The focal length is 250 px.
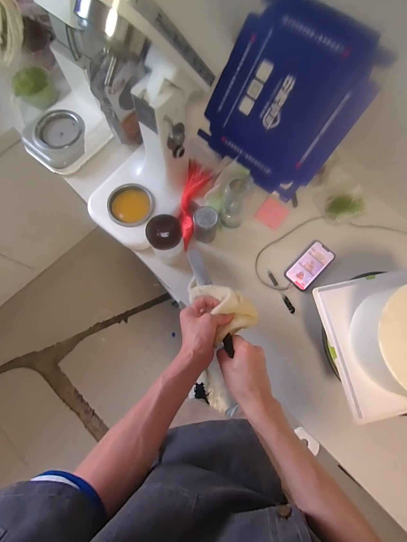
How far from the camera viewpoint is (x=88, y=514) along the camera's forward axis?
26.2cm

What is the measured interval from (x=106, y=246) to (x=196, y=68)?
4.130 feet

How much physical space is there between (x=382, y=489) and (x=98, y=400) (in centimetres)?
124.1

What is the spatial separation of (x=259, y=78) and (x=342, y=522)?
0.872m

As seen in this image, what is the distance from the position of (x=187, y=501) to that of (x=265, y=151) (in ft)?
2.494

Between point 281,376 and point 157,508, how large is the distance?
18.69 inches

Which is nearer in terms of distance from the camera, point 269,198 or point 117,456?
point 117,456

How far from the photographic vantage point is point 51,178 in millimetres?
1210

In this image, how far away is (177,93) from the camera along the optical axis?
533mm

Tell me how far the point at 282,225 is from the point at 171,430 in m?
0.588

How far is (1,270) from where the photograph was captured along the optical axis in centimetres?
125.6

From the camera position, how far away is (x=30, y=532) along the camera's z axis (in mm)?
225

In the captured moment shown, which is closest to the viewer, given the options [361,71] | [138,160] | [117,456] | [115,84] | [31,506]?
[31,506]

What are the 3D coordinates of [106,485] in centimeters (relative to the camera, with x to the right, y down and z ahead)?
(-11.4, 25.3, 29.9)

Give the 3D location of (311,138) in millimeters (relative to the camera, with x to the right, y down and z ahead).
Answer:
(278, -342, 652)

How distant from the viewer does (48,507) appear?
25.0 centimetres

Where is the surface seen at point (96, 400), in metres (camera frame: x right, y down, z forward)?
(-0.566, 0.689, 1.344)

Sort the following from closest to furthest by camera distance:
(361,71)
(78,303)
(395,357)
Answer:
(395,357) < (361,71) < (78,303)

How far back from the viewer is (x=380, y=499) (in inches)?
23.46

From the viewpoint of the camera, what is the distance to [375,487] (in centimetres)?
59.9

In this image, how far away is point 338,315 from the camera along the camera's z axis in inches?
21.25

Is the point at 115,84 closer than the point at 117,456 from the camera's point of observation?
No

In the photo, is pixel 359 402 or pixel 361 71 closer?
pixel 359 402
